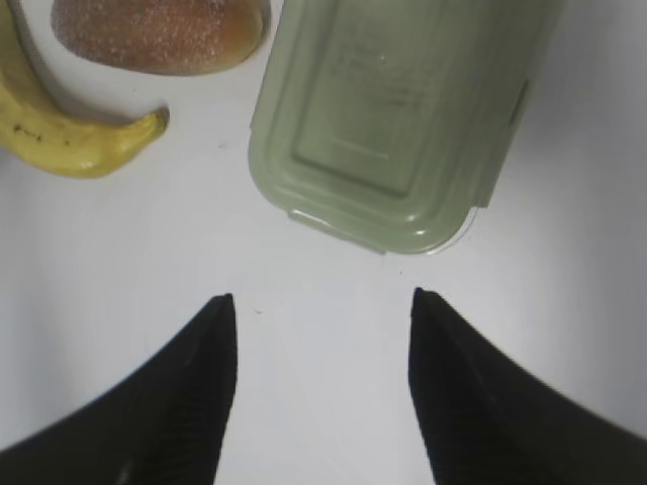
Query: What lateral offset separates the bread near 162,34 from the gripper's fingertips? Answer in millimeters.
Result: 74 millimeters to the left, approximately.
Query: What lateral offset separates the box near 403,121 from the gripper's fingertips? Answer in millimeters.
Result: 36 millimeters to the right, approximately.
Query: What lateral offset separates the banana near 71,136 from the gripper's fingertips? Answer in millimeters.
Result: 143 millimeters to the left, approximately.
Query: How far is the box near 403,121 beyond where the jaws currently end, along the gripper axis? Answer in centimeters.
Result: Approx. 10.1 centimeters.
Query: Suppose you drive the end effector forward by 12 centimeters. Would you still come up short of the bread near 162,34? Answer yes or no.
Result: Yes
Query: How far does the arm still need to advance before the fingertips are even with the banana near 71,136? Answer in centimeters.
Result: I'd say 19.3 centimeters.
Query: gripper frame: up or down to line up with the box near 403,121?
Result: Move the gripper up.
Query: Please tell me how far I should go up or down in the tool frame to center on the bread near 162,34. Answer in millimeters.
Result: It's 57 millimeters up in the gripper's frame.
